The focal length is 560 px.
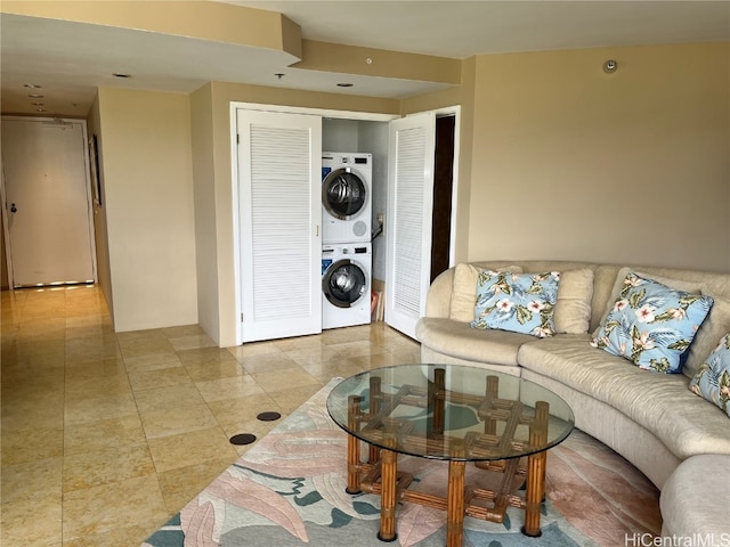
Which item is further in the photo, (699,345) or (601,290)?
(601,290)

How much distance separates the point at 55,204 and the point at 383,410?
607 cm

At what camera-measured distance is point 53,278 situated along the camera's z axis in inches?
276

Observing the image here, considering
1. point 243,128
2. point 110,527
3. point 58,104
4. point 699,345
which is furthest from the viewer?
point 58,104

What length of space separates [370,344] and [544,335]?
174cm

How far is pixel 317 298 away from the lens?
4.95 metres

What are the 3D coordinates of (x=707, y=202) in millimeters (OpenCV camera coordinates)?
(2274, -473, 3748)

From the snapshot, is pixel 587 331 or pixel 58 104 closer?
pixel 587 331

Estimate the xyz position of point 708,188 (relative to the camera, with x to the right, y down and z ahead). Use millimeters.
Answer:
(2277, -563, 3740)

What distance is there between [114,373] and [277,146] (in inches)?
82.9

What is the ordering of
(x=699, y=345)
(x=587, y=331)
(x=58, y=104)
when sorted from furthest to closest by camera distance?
(x=58, y=104)
(x=587, y=331)
(x=699, y=345)

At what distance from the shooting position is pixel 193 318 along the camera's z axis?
5277mm

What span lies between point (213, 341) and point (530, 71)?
3247 millimetres

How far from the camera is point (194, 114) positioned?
4.80 meters

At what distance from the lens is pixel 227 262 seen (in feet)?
14.8

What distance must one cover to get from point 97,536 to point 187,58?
2.61 metres

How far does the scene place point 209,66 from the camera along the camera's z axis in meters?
3.64

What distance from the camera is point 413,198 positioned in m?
4.77

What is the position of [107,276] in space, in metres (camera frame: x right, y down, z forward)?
(-2.45, 0.03, 5.39)

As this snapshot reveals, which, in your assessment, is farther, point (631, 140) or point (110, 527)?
point (631, 140)

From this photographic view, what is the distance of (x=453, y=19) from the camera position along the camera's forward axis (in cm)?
321

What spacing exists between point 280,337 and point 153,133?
6.75 ft

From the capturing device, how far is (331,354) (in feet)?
14.6
